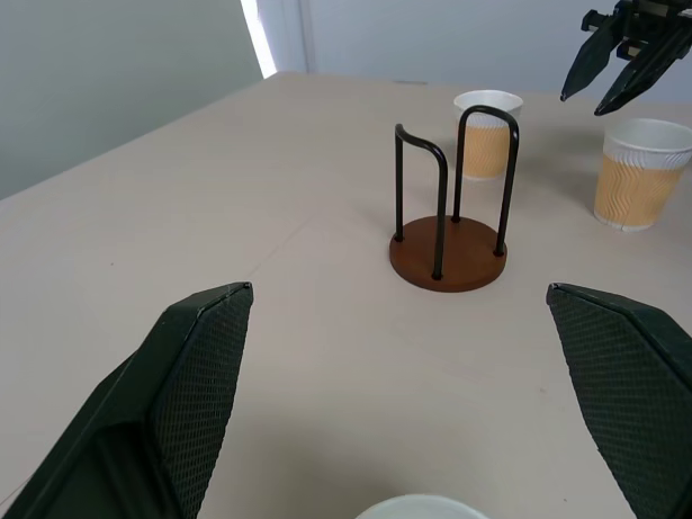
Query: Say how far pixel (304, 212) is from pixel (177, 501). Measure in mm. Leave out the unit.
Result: 403
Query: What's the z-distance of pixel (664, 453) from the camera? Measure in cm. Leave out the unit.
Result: 6.5
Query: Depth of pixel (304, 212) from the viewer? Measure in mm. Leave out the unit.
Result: 459
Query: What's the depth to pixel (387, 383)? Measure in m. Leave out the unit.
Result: 0.278
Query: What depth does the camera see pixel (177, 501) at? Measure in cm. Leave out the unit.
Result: 6.6
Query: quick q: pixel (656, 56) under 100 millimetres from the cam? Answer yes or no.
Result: no
